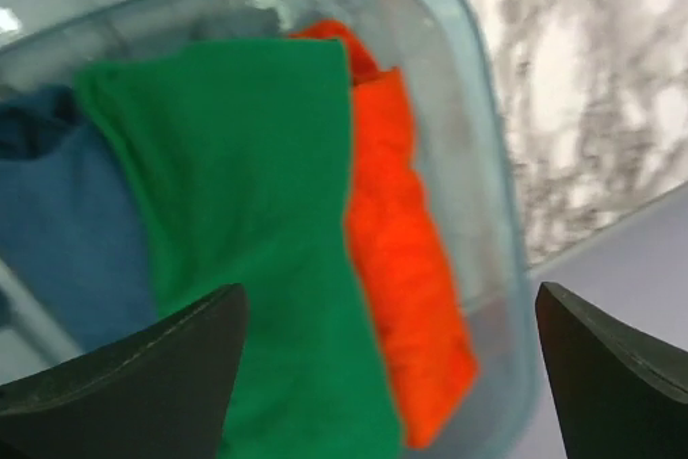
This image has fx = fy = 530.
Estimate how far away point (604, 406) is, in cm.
9.9
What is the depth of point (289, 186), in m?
0.207
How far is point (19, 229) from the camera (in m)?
0.199
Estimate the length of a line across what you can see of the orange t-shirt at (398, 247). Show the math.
True span: about 24.7 cm
Opposite edges: (340, 23), (444, 424)
Apparent span = sqrt((444 - 340)^2 + (424 - 23)^2) = 414 px
